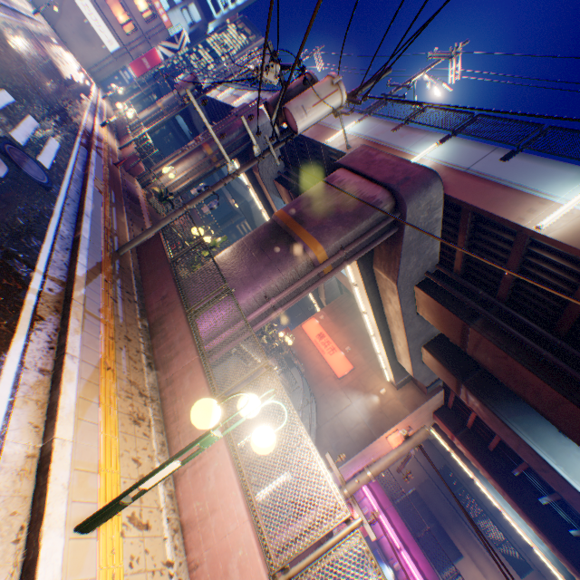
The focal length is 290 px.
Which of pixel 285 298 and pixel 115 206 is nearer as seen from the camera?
pixel 285 298

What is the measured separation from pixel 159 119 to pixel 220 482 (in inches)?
1615

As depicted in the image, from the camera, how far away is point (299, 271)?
9266 millimetres

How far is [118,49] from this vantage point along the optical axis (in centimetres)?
3778

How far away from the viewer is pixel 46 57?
62.5 ft

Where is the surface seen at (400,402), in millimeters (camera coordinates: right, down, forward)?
(8116, 8316, 21375)

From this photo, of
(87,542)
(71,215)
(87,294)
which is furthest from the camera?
(71,215)

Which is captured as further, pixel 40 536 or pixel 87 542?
pixel 87 542

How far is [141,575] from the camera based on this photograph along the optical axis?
3254 millimetres

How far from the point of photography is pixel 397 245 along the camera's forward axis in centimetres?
1002

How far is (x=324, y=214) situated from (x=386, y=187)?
212 centimetres

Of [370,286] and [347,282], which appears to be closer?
[370,286]

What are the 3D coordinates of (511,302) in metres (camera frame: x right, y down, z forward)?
(7.53, 0.42, 9.86)

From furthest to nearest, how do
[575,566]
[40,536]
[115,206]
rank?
1. [575,566]
2. [115,206]
3. [40,536]

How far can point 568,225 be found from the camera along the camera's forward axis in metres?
7.11

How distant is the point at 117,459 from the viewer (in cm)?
394

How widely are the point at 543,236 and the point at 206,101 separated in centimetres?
913

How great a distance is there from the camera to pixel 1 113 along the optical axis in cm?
795

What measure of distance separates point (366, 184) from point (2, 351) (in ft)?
32.4

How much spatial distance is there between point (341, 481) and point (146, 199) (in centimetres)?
1663

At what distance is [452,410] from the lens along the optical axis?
75.0ft

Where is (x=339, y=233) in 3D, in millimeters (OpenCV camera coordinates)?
(1551, -1779, 9109)

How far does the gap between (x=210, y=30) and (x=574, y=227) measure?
265ft
